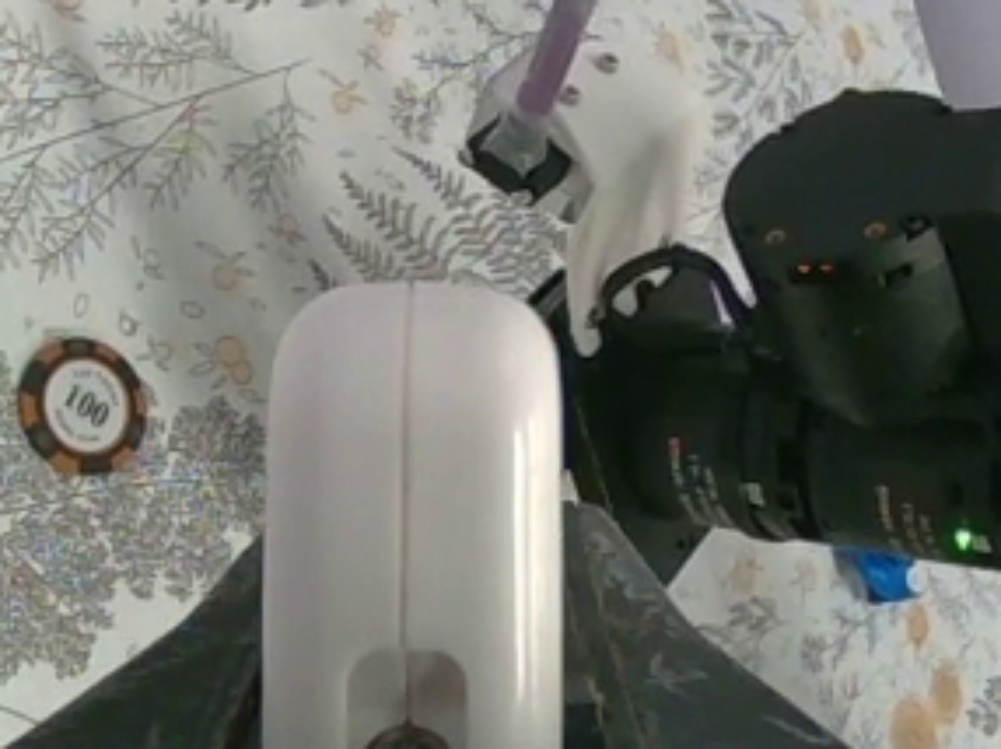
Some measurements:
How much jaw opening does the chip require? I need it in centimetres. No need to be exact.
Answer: 4
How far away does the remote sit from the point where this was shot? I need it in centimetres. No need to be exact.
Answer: 8
